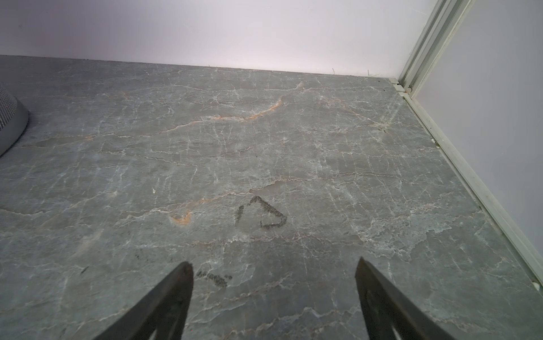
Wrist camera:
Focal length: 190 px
Compute the depth of the spot at (217,272) in camera coordinates. Spell it out. fifteen centimetres
How far off is the spot at (460,300) from whoever took this picture? Spell it out. fifteen centimetres
Depth-wise, which is further back, the spot at (475,88) or the spot at (417,170)? the spot at (475,88)
What's the range from the camera to the spot at (199,81)? Spell it out. thirty-five centimetres
Is the gap between the camera and the spot at (255,34) smaller than 50 centimetres? yes
Is the gap between the camera and the spot at (82,18) smaller than 20 centimetres? no
How much is the distance from the spot at (199,81) to the spot at (460,300)? Spell it out. forty-two centimetres
Estimate how far the spot at (255,34) lies from the spot at (82,18) in the physical scene. Spell it out. thirty-two centimetres
